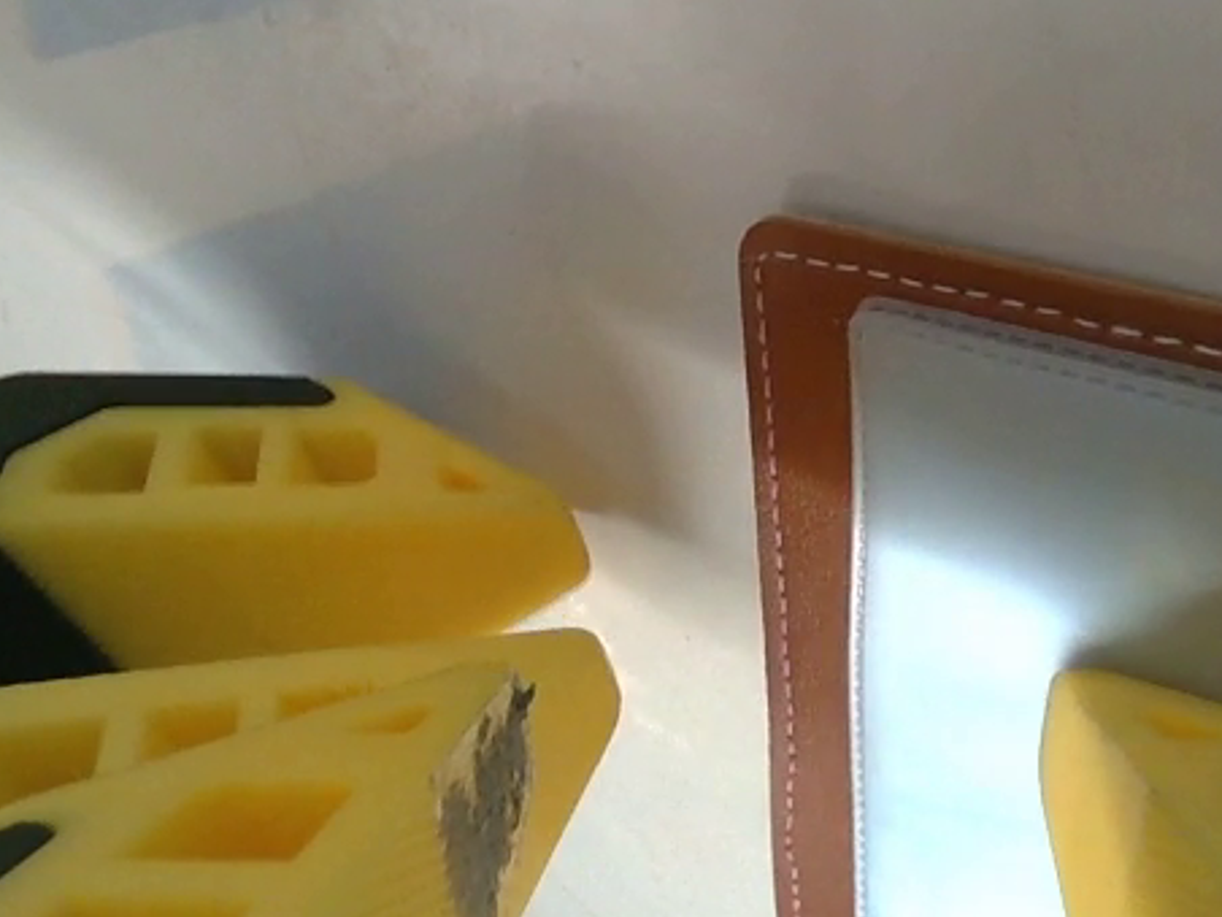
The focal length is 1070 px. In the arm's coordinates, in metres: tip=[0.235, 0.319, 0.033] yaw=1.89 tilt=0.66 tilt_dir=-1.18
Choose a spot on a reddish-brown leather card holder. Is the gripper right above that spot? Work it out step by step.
Reddish-brown leather card holder: pixel (1131, 496)
Going straight down, the gripper lands at: (892, 606)
Offset right in the image ≈ 0.020 m
Offset up in the image ≈ 0.023 m
Image right, in the arm's axes = (cos(yaw), sin(yaw)) = (cos(1.89), sin(1.89)) = (-0.314, 0.949)
Image up, in the arm's axes = (-sin(yaw), cos(yaw)) = (-0.949, -0.314)
Move = offset right × image right + offset up × image up = 0.020 × (-0.314, 0.949) + 0.023 × (-0.949, -0.314) = (-0.028, 0.012) m
Goal = tip + move = (0.235, 0.319) + (-0.028, 0.012) = (0.207, 0.331) m
Length of the move = √((-0.028)² + 0.012²) = 0.030 m
Lined up (within 0.02 m)? 0.030 ≥ 0.02, so no
